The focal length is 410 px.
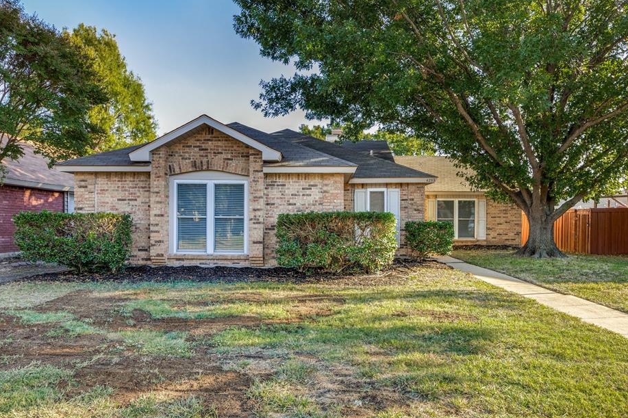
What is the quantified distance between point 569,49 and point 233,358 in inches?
428

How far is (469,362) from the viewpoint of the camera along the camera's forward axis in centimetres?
415

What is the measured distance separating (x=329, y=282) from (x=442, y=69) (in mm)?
7219

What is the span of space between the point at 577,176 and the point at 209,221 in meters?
11.7

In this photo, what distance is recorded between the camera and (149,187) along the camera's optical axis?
1100cm

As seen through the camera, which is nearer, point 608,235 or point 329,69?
point 329,69

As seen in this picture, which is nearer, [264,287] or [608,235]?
[264,287]

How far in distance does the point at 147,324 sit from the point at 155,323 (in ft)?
0.32

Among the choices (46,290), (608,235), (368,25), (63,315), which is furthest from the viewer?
(608,235)

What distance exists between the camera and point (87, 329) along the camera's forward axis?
212 inches

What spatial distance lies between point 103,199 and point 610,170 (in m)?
15.4

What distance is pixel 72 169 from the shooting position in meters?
10.8

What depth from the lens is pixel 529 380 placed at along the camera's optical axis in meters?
3.71

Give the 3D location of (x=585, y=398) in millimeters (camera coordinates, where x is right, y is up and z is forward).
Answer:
(2233, -1560, 3376)

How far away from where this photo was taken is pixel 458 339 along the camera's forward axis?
4930mm

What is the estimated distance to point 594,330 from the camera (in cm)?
533

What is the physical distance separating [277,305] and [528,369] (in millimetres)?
3885

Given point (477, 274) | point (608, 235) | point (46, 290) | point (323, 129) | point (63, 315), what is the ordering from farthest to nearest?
1. point (323, 129)
2. point (608, 235)
3. point (477, 274)
4. point (46, 290)
5. point (63, 315)

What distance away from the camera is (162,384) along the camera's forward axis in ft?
12.0

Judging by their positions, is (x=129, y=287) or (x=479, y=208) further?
(x=479, y=208)

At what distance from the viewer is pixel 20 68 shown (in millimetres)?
11665

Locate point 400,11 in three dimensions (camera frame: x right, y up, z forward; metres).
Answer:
(2.41, 5.52, 11.22)

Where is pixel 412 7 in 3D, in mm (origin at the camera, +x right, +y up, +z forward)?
(2880, 5907, 11719)
